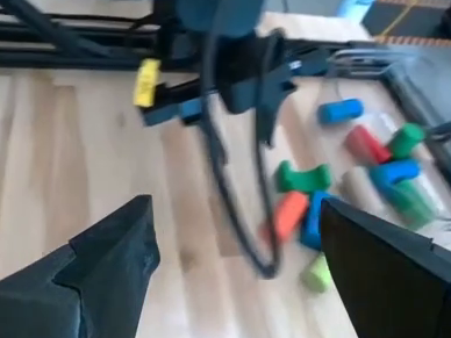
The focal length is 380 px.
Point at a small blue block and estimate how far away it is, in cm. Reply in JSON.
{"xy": [309, 231], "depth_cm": 41.5}
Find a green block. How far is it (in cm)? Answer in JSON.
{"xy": [312, 180], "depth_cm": 46.9}
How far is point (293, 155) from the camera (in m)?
0.515
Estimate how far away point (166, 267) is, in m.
0.382
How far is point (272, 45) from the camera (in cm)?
29.5
